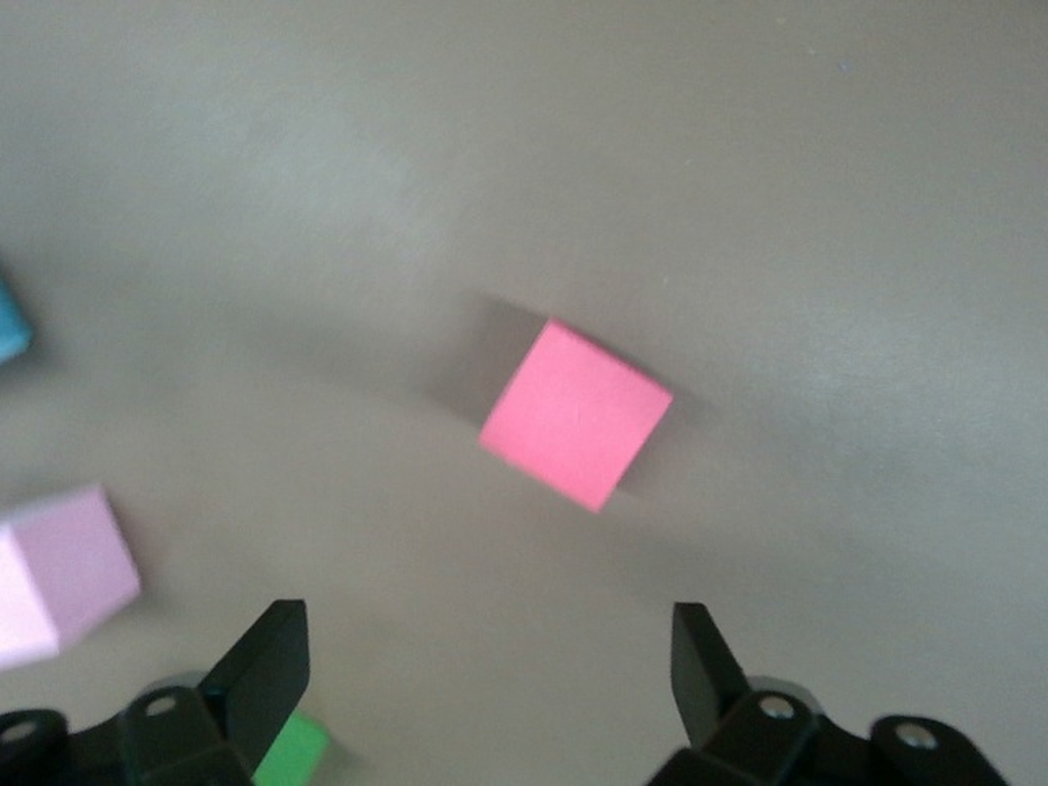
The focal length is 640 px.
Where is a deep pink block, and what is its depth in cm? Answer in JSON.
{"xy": [575, 413], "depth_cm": 26.2}
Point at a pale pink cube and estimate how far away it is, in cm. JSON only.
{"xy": [63, 570], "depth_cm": 30.3}
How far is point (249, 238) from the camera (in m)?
0.312
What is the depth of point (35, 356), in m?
0.327
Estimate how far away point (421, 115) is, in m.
0.298
